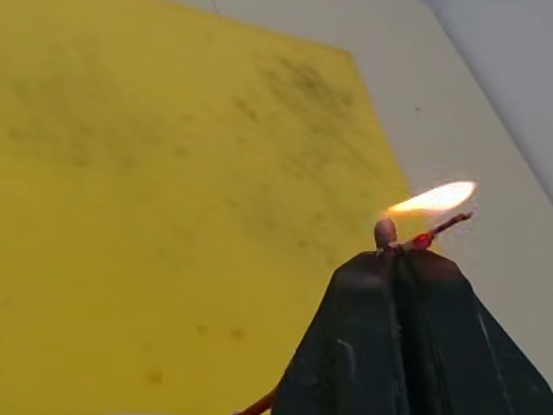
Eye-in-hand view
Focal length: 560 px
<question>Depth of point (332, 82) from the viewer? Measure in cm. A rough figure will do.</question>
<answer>47</answer>
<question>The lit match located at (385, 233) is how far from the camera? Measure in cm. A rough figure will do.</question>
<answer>11</answer>
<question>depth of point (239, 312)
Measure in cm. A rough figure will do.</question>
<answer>28</answer>
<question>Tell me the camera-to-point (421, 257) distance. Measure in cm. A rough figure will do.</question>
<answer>9</answer>
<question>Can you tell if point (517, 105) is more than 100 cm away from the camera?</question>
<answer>no</answer>
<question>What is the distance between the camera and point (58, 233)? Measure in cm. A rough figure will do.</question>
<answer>26</answer>
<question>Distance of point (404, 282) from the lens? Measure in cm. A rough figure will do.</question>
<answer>8</answer>
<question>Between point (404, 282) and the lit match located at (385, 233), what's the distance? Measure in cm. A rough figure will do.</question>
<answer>2</answer>
